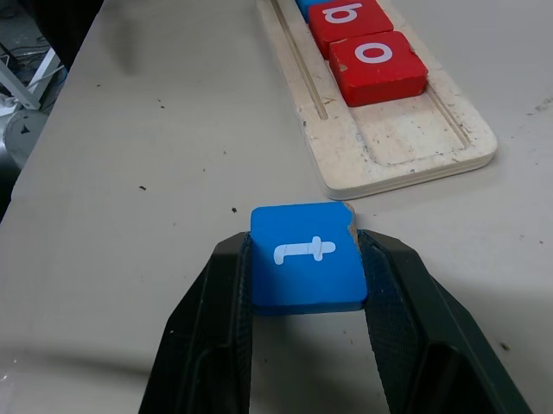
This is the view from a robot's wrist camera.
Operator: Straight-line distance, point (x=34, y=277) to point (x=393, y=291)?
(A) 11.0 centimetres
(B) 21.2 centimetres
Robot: A
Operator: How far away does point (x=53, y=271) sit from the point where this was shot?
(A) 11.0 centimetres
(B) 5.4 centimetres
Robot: A
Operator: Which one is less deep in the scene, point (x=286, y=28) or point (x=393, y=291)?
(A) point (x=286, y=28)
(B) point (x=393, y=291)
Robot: B
